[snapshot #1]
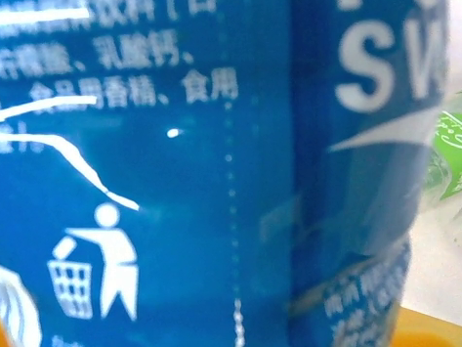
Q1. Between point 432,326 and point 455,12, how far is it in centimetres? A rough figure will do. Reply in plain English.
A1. Measured point to point, point 455,12 and point 432,326 are 38 centimeters apart.

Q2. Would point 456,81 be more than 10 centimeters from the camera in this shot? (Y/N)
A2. Y.

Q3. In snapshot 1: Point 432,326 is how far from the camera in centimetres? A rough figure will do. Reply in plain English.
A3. Point 432,326 is at a depth of 7 centimeters.

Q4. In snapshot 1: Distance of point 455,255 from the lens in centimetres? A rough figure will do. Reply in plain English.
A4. The camera sees point 455,255 at a depth of 27 centimeters.

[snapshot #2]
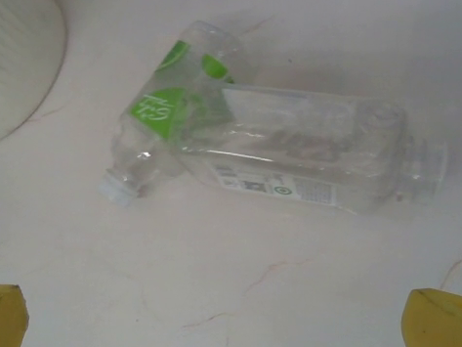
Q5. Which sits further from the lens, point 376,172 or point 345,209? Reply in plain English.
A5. Of point 345,209 and point 376,172, the more distant from the viewpoint is point 345,209.

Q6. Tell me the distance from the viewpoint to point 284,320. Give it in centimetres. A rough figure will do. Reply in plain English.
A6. Seen from the camera, point 284,320 lies at a depth of 28 centimeters.

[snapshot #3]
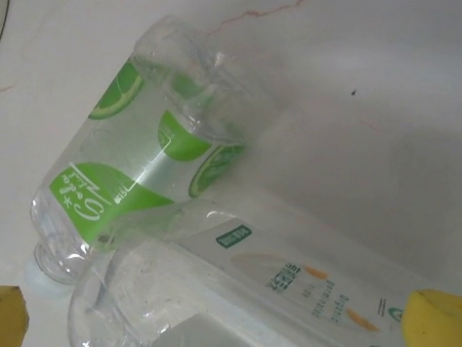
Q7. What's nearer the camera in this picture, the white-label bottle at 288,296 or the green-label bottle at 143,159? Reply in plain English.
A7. Measured from the camera, the closer of the white-label bottle at 288,296 and the green-label bottle at 143,159 is the white-label bottle.

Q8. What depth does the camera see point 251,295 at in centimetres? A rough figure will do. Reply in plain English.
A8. The depth at point 251,295 is 11 centimeters.

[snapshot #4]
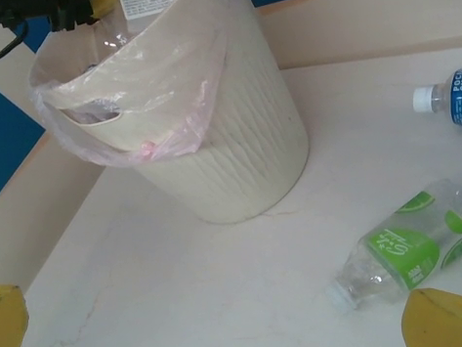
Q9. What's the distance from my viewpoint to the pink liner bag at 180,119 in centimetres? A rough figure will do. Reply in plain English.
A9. Measured from the camera, the pink liner bag at 180,119 is 37 centimeters away.

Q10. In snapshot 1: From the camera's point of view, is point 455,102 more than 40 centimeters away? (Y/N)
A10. N.

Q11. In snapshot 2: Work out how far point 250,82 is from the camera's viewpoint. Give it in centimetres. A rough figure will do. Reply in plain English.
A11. As far as I can tell, point 250,82 is 34 centimeters from the camera.

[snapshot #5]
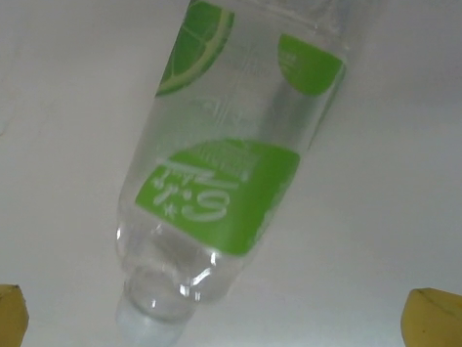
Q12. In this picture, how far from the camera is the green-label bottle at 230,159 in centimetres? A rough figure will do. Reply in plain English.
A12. The camera sees the green-label bottle at 230,159 at a depth of 12 centimeters.

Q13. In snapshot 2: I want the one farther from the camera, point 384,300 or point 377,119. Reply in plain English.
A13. From the camera's viewpoint, the farther of point 384,300 and point 377,119 is point 384,300.

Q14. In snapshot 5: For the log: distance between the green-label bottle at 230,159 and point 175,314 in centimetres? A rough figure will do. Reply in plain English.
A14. Straight-line distance, the green-label bottle at 230,159 to point 175,314: 8 centimeters.

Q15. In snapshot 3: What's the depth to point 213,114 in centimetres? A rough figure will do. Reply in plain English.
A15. Looking through the camera, point 213,114 is about 14 centimeters away.

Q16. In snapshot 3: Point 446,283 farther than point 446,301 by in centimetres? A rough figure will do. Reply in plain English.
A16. Along the optical axis, point 446,283 is offset behind point 446,301 by 7 centimeters.

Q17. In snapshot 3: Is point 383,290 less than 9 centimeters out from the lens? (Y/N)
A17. N.

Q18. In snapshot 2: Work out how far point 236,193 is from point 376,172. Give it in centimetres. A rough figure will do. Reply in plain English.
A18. The actual distance between point 236,193 and point 376,172 is close to 13 centimeters.

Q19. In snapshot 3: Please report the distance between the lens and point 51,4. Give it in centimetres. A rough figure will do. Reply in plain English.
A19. The distance between the camera and point 51,4 comes out to 25 centimeters.

